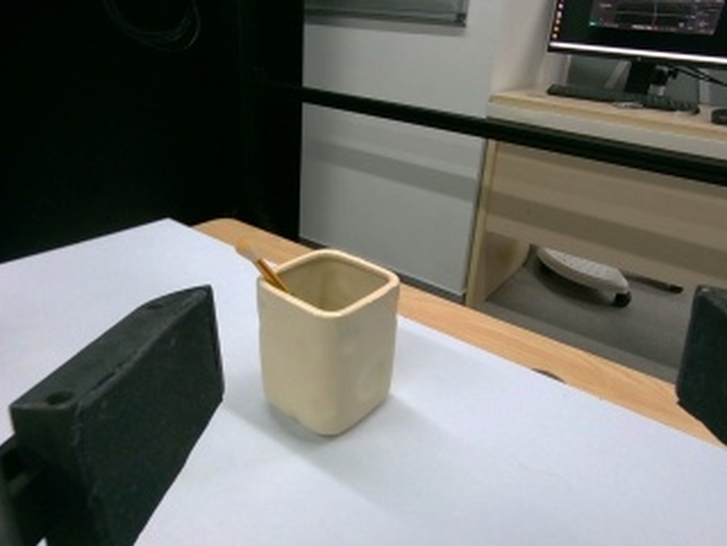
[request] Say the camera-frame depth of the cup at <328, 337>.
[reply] 31.0 centimetres
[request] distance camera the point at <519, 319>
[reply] 171.2 centimetres
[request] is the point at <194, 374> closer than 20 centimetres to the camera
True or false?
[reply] True
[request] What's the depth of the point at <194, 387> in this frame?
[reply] 8.6 centimetres
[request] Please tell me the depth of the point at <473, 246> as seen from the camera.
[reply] 160.5 centimetres
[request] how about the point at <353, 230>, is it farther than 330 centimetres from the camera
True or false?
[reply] False
